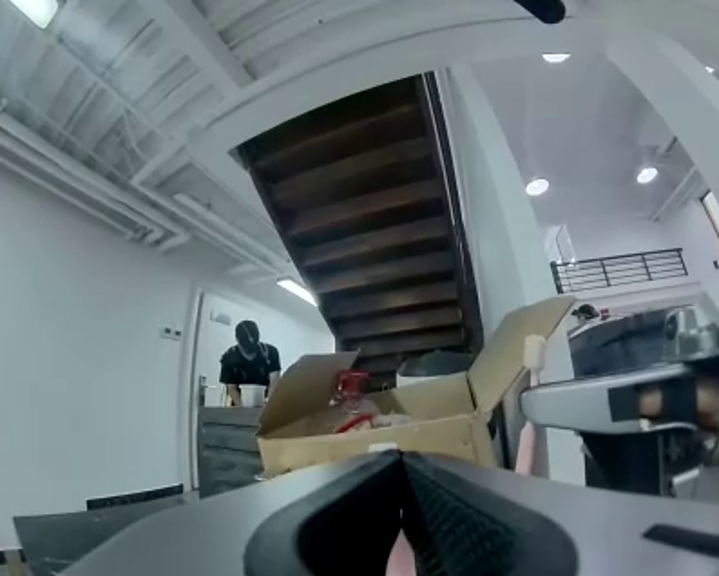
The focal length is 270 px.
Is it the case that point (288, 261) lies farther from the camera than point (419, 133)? Yes
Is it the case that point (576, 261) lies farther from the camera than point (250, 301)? Yes
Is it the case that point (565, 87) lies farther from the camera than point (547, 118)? No
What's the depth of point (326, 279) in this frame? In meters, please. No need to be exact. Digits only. 2.3
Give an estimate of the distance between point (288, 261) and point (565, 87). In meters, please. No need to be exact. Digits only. 4.5
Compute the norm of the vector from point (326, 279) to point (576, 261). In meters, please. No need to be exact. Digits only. 6.8
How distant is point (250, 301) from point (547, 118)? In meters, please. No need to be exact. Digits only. 5.2
